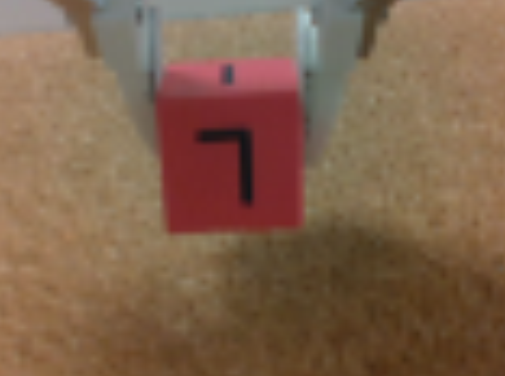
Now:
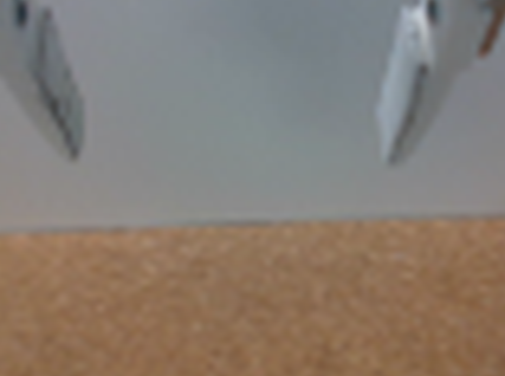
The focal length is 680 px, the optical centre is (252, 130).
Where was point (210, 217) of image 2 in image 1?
out of view
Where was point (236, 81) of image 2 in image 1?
out of view
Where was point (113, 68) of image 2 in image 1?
out of view
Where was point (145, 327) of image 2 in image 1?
out of view
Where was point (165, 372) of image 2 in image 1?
out of view
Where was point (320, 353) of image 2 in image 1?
[8, 140]
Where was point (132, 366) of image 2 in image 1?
out of view
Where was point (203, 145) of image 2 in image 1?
out of view
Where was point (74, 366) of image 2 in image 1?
out of view
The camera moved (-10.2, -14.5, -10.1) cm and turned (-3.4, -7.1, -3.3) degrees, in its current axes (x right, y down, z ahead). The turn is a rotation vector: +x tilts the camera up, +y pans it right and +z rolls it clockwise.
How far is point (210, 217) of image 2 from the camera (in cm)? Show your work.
In image 1: out of view, so can't triangulate
Estimated depth ≈ 48.1 cm
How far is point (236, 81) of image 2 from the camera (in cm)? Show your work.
In image 1: out of view, so can't triangulate
Estimated depth ≈ 42.1 cm
